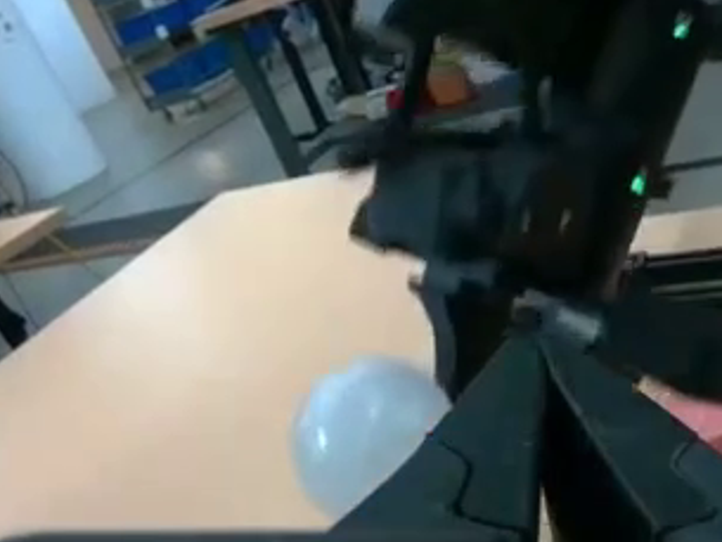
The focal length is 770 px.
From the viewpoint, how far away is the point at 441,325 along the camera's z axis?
0.301 meters

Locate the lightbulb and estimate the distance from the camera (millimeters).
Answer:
(370,427), 298 millimeters

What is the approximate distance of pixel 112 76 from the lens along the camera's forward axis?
5629 mm

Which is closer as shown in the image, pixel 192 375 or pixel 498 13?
pixel 498 13

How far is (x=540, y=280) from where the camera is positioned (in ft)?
0.865

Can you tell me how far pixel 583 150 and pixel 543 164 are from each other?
20mm

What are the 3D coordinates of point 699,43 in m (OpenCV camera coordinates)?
(0.125, -0.084, 0.265)

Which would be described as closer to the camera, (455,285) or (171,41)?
(455,285)

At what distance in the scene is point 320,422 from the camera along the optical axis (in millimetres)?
311

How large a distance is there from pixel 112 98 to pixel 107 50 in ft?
1.233

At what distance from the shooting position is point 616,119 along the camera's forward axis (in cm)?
26.2

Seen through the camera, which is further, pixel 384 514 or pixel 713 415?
pixel 713 415

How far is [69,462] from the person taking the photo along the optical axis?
740mm

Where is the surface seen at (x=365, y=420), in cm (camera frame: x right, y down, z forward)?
(0.3, 5.7, 30.1)

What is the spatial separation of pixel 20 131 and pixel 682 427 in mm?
5049

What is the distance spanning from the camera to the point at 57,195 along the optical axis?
4.829 meters

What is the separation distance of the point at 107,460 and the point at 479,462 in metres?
0.703

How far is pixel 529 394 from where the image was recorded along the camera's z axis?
84 millimetres
